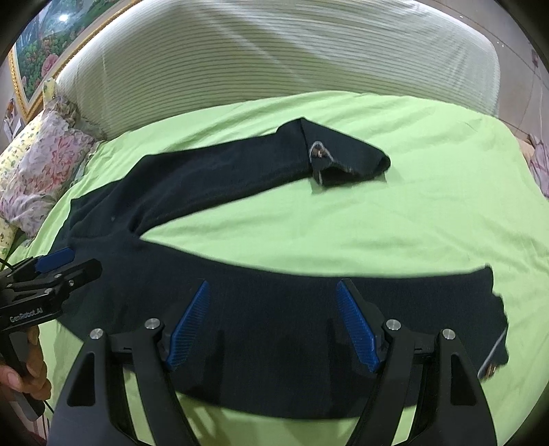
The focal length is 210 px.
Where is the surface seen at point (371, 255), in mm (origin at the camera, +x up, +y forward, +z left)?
(-29, 190, -99)

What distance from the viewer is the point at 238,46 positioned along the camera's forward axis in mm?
330

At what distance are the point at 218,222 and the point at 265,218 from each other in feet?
0.182

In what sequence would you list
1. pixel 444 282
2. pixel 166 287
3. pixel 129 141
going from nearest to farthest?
pixel 444 282, pixel 166 287, pixel 129 141

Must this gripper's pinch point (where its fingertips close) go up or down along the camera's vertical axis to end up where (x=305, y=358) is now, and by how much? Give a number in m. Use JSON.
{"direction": "down", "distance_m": 0.068}

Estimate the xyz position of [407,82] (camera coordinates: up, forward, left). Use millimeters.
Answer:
(361, 354, -345)

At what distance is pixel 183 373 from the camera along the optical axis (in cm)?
14.2

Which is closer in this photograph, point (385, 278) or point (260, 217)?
point (385, 278)

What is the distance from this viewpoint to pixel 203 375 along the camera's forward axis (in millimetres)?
141

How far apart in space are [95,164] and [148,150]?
0.673 feet

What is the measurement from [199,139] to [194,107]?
6.85 inches

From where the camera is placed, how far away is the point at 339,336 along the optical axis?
0.148 metres

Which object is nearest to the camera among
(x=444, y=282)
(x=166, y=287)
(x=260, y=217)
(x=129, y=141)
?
(x=444, y=282)

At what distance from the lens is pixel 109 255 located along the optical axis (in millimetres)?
229

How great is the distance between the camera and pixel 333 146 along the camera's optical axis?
0.263 meters

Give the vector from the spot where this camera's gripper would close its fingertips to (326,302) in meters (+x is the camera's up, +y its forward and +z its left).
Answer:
(-0.028, 0.038, -0.047)

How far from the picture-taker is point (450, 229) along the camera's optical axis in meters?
0.179

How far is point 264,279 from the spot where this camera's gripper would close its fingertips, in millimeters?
61

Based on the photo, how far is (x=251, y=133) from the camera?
0.339 meters

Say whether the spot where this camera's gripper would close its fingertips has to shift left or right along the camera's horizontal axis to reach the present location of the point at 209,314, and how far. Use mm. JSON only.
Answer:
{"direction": "left", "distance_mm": 56}

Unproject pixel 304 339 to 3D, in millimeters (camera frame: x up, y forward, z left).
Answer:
(-91, 152, -28)

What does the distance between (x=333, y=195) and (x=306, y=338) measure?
162 millimetres

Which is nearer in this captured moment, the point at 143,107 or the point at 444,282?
the point at 444,282

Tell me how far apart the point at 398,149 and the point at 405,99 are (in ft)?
0.750

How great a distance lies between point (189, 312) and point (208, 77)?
1.657 ft

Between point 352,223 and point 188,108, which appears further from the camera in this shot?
point 188,108

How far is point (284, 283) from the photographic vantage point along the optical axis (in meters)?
0.183
